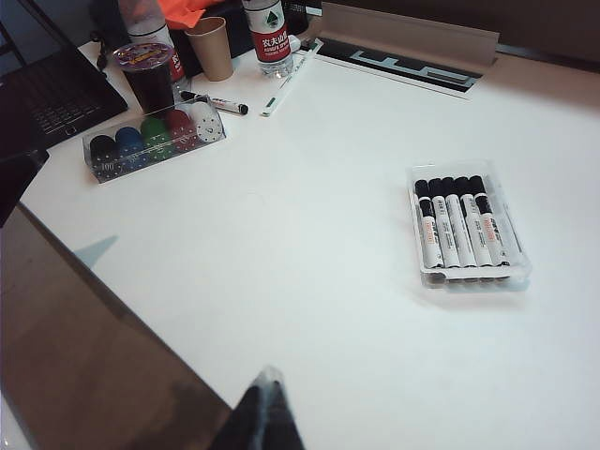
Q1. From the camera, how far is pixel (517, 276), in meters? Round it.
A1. approximately 0.44 m

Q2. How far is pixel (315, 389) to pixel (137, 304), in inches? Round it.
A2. approximately 9 in

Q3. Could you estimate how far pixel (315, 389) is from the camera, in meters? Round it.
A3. approximately 0.39 m

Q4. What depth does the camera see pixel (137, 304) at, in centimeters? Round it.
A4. approximately 48 cm

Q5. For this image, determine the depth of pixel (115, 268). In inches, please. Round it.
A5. approximately 21 in

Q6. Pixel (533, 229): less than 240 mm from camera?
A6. no

